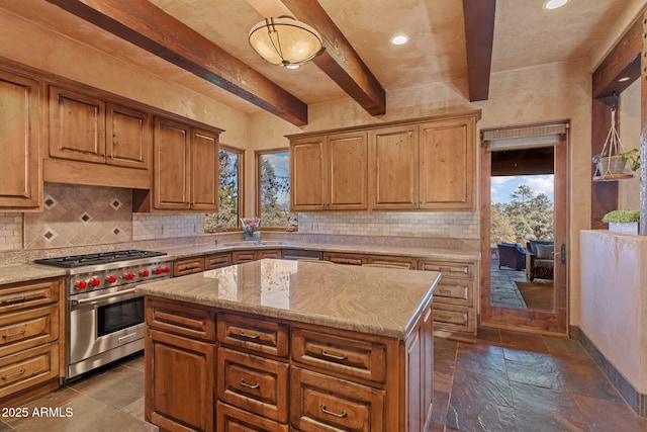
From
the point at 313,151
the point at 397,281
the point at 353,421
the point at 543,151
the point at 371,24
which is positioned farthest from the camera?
the point at 313,151

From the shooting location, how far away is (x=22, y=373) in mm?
2283

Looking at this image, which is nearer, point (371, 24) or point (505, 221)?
point (371, 24)

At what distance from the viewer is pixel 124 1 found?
7.18 feet

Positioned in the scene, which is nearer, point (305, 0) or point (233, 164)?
point (305, 0)

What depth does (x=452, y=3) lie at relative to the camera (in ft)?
8.16

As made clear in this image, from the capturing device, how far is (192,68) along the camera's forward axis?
9.54 feet

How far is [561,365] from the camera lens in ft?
9.32

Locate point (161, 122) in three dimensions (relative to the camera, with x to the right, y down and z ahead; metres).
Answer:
(-1.82, -1.04, 3.56)

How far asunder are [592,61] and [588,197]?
4.57ft

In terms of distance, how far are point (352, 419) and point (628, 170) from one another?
11.2 feet

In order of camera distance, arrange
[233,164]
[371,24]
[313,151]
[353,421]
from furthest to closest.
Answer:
[233,164] > [313,151] > [371,24] > [353,421]

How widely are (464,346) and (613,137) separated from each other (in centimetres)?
259

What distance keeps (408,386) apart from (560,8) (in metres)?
3.09

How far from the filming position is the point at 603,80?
3.05m

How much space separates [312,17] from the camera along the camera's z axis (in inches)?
93.6

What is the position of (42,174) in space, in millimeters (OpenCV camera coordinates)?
(-2300, -340, 2602)

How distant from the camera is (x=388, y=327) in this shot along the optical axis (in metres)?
1.19

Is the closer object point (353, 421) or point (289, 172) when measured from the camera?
point (353, 421)

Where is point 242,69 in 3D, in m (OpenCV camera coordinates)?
(-0.88, -1.58, 3.43)

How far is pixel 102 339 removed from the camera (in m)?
2.69

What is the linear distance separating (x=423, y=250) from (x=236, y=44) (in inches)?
117

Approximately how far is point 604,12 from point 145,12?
11.9 ft
